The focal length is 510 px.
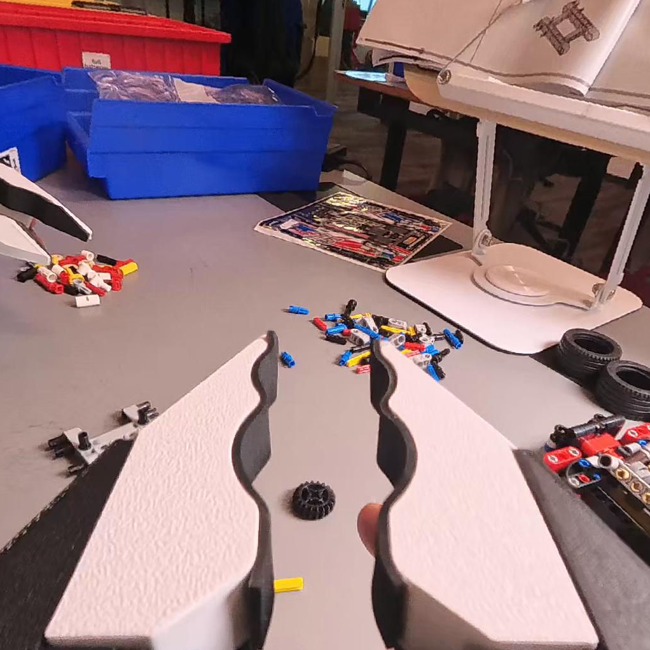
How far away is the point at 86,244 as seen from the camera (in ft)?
1.611

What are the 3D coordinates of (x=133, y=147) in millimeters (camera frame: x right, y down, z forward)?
(-203, -181, 575)

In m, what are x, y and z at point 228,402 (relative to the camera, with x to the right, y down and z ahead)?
(-0.020, 0.017, 0.104)

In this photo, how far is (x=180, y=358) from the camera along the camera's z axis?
1.144ft

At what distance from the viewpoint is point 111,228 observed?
1.735ft

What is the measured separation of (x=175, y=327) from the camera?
382 millimetres

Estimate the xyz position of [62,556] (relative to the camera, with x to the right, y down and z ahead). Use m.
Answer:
(-0.038, 0.033, 0.069)

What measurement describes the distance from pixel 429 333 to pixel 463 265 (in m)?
0.156

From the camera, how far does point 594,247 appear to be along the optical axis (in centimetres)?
222.4

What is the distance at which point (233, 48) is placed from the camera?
3.950m

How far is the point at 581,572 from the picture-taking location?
2.62 inches

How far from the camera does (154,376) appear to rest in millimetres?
327

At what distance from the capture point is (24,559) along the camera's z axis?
6.9cm
